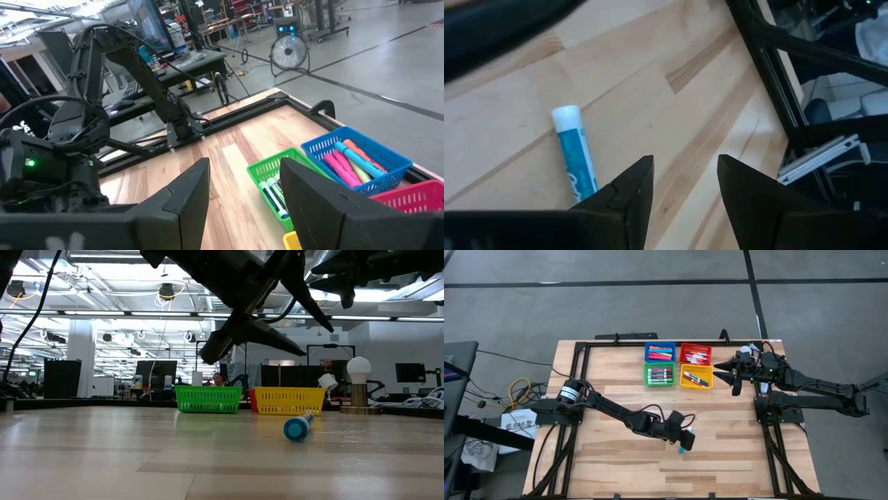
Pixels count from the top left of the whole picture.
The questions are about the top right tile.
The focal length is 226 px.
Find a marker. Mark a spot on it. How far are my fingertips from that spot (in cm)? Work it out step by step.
Where the fingertips would meet: at (688, 166), depth: about 11.0 cm
Marker: at (578, 159), depth: about 15.1 cm
Forward = object depth - fingertip depth = 15.1 - 11.0 = 4.1 cm
Right of the fingertips: about -7.0 cm
Down from the fingertips: about 0.3 cm
Total distance = sqrt(forward^2 + right^2 + down^2) = sqrt(4.1^2 + (-7.0)^2 + 0.3^2) = 8.1 cm
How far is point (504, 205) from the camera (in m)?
0.13
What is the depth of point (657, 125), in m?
0.22
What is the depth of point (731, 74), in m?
0.34
